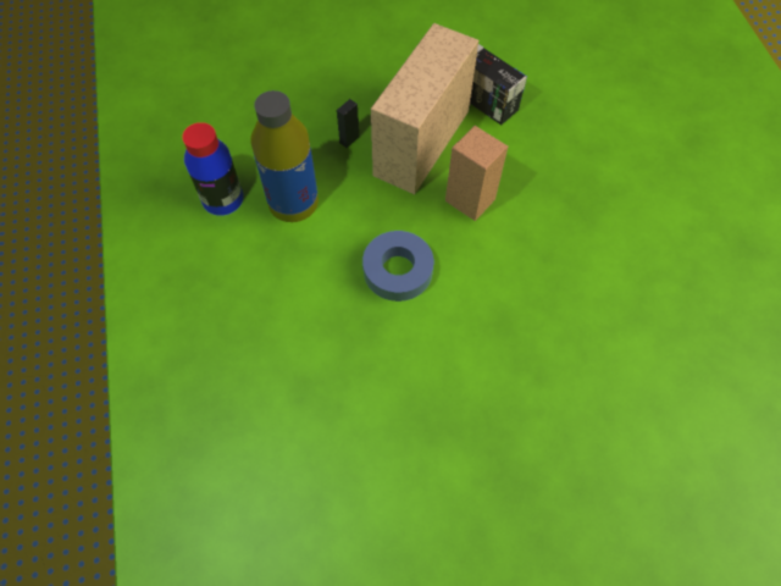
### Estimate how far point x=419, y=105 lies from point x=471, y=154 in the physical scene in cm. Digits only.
6.7

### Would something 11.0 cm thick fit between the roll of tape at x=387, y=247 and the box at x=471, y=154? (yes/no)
No.

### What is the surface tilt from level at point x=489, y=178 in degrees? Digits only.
90

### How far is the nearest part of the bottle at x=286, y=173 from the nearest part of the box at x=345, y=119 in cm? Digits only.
6.1

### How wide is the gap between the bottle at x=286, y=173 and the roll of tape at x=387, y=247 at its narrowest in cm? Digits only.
7.6

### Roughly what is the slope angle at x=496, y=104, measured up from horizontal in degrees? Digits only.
90

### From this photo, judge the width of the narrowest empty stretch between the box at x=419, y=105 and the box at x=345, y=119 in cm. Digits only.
3.9

